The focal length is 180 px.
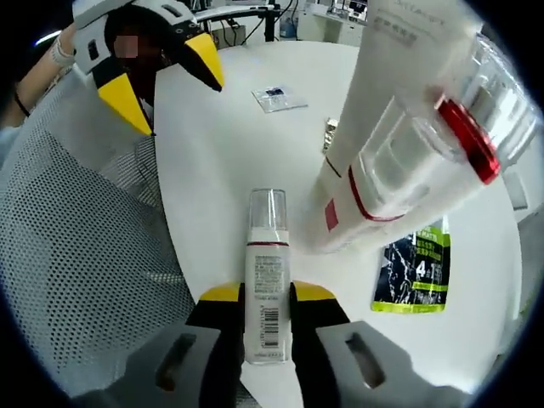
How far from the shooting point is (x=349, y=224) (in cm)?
7.9

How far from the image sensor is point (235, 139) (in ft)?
0.606

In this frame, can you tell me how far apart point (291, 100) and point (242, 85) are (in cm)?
8.8

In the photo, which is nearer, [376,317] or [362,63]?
[362,63]

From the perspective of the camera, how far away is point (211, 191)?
0.516 ft

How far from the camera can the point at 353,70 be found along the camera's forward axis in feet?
0.987

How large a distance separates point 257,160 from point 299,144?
0.163 ft

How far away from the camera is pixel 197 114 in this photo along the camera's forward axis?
20.6cm

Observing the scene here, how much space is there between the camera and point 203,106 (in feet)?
0.702

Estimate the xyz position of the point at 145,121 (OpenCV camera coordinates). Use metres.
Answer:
(-0.072, -0.048, 0.077)

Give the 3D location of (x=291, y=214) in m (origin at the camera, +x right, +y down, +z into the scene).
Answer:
(0.018, 0.009, 0.150)

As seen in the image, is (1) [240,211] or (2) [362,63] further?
(1) [240,211]

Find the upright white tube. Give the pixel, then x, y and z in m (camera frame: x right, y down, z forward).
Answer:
(382, 93), at (0.055, -0.054, 0.062)

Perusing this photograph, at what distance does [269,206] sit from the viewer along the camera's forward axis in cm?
12.4

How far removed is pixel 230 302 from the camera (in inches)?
3.11

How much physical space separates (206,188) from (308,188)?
94 millimetres

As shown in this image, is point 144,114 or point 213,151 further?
point 213,151

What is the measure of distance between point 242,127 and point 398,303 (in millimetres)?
246
